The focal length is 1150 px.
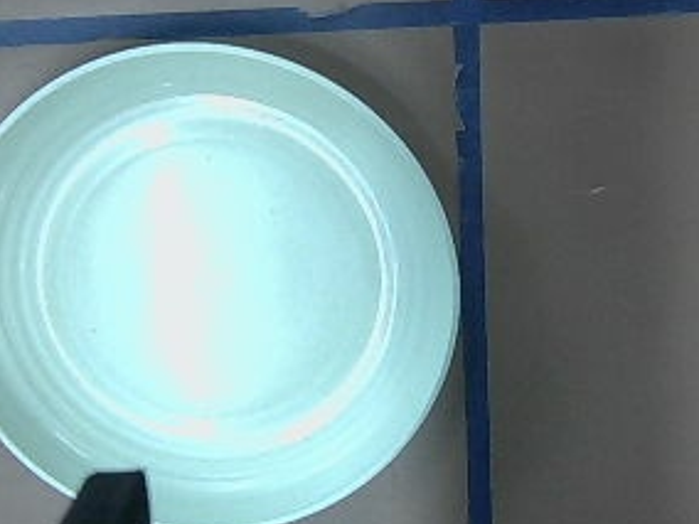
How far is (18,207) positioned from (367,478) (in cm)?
17.4

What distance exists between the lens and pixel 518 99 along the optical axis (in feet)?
1.464

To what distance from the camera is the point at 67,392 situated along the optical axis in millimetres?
474

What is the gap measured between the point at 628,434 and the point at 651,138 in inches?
5.02

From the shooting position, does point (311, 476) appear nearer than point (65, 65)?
No

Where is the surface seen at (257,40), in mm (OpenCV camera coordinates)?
(-35, -85, 442)

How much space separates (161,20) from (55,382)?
5.96 inches

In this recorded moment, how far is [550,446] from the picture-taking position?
489 mm

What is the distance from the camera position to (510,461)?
49.1 cm

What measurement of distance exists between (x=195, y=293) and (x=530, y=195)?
139 mm

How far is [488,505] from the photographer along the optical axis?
1.632 feet

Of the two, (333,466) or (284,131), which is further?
(333,466)

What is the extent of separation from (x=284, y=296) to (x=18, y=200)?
10.9cm

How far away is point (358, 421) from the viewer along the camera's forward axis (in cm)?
47.2

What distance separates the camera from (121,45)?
17.48 inches

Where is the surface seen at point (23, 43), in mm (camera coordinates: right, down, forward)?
(-124, -84, 444)

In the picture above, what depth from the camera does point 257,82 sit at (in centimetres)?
43.3

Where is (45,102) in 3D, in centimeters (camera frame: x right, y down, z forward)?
(-11.3, -6.0, 43.4)

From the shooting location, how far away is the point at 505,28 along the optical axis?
438mm

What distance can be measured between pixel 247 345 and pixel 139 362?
0.044 meters
